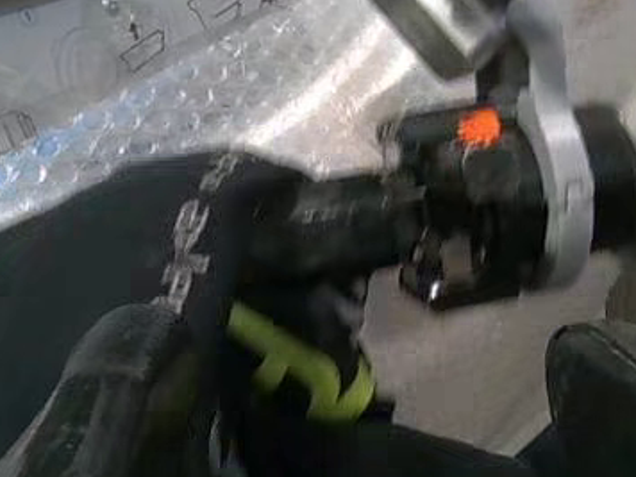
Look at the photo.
What's nearer the camera in this picture, the spot at 388,359 or the spot at 520,424? -> the spot at 388,359
Looking at this photo, would you say the spot at 626,15 is nearer to the camera than the spot at 349,318? -> no
Need the farther of the spot at 517,199 and the spot at 52,188 from the camera. -> the spot at 52,188
